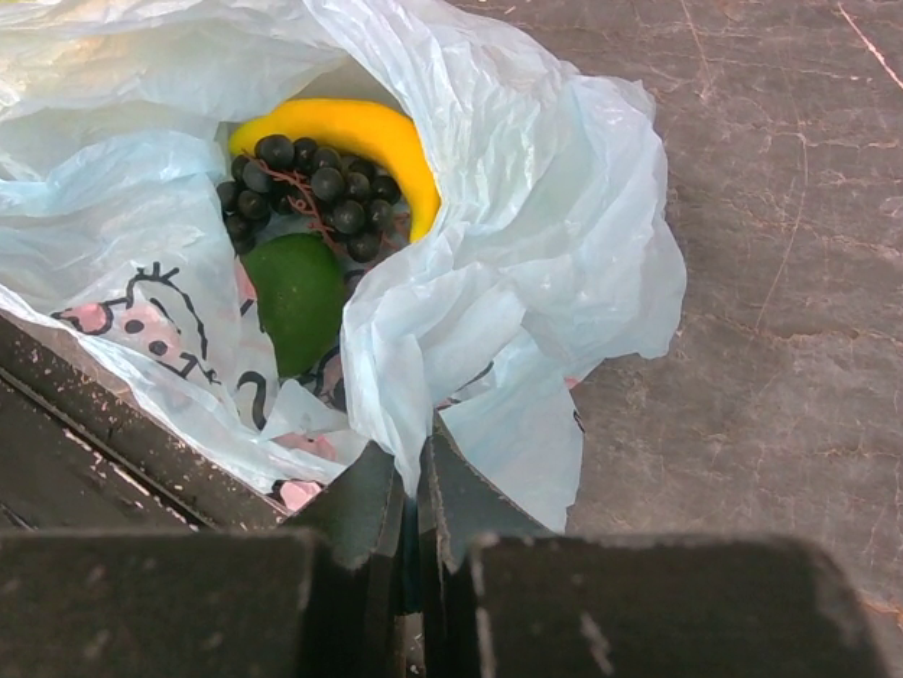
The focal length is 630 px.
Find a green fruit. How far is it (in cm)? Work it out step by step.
Position in the image: (298, 301)
Edges: (284, 235), (320, 359)
Apparent span = √((320 - 284)² + (359 - 235)²) = 129 px
Real span ≈ 7.1 cm
Distance = focal length × real span / apparent span = 630 × 7.1 / 129 = 34.7 cm
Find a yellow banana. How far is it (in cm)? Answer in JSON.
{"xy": [366, 133], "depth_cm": 36.6}
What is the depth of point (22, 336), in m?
0.441
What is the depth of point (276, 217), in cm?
38.7
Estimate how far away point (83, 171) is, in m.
0.239
